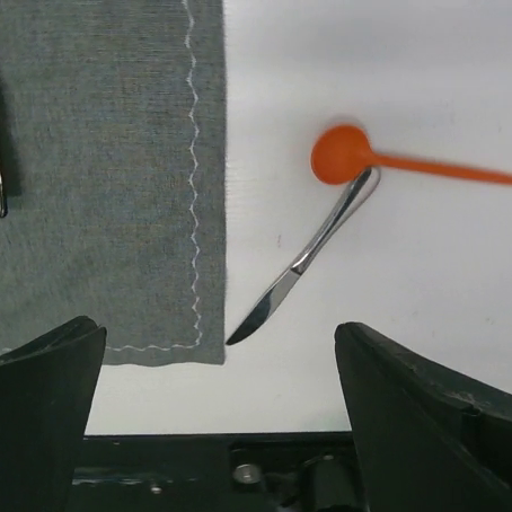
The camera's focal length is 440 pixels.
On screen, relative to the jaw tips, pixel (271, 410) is lower.
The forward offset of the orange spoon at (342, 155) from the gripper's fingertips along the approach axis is 169 millimetres.
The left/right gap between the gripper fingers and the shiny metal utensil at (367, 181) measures 104 millimetres right.
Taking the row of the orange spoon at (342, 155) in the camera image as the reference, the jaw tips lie below it.
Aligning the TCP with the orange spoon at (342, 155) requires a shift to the right.
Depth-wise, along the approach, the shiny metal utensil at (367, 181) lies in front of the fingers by 170 millimetres.
